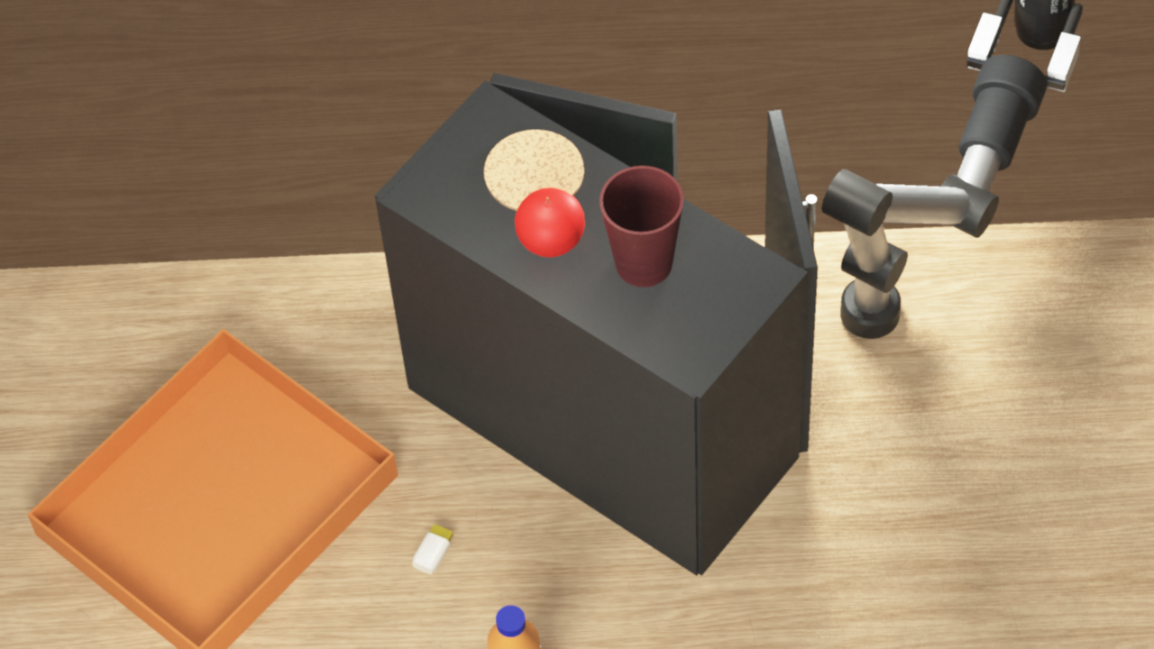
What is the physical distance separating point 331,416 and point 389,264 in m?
0.245

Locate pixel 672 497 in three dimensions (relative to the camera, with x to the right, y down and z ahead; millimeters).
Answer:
(100, 181, 3007)

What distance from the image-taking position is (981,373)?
127.56 inches

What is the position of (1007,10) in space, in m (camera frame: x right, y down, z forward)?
(0.493, -0.360, 3.291)

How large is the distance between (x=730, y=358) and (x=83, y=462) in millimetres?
785

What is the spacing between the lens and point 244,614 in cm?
308.0

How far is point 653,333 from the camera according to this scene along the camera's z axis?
284.6cm

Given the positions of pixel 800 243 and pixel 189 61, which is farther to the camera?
pixel 189 61

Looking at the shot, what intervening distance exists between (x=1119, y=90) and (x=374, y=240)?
3.992 feet

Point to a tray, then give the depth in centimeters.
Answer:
[214,496], 319.1 centimeters

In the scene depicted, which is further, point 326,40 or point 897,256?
point 326,40

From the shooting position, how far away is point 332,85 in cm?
468.5

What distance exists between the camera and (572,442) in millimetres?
3072

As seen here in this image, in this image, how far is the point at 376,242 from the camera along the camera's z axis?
4.514 meters

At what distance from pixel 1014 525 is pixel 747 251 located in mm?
486

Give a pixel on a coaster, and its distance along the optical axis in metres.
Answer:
[532, 166], 2.957 metres

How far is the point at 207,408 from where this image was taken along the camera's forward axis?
3.253 metres

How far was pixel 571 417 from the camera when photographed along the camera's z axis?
302.7cm

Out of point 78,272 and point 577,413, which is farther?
point 78,272
